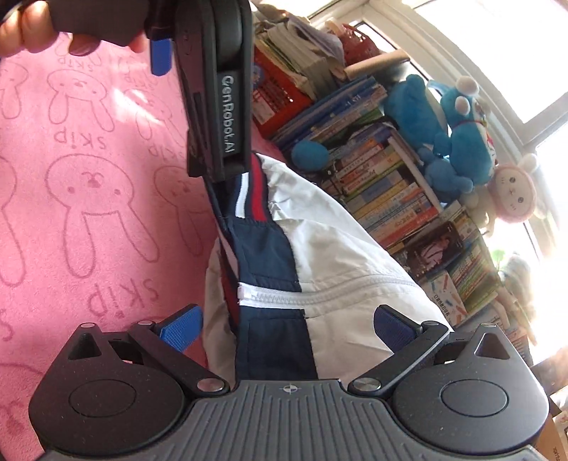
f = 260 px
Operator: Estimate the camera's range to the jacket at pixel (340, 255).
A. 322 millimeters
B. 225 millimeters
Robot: B
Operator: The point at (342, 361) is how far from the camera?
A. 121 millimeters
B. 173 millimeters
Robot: B
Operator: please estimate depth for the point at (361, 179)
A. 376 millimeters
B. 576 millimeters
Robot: B
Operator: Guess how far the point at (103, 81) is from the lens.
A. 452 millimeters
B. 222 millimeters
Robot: B
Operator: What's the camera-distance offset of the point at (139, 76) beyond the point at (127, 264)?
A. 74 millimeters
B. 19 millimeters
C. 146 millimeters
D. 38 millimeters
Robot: C
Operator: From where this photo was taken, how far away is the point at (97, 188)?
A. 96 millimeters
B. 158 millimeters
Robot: B
